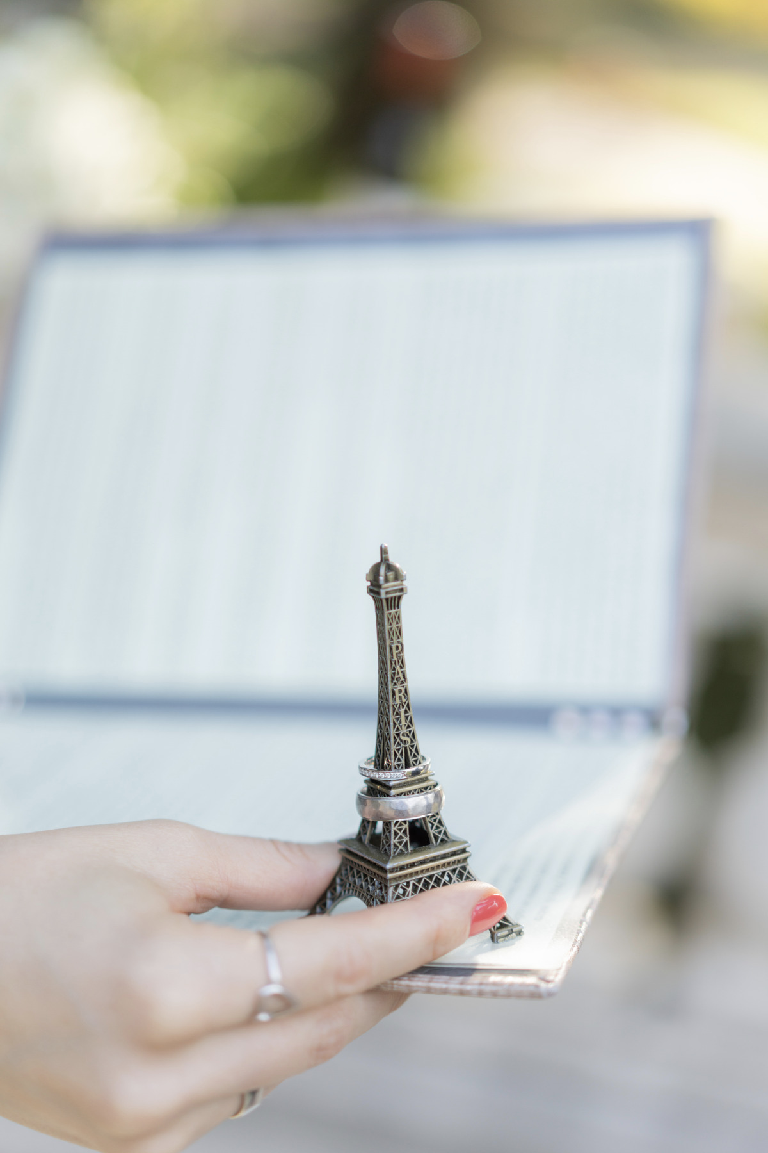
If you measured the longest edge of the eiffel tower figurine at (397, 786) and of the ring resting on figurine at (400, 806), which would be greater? The eiffel tower figurine
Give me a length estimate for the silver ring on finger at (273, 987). 1.8 cm
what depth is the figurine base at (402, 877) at 34.9 cm
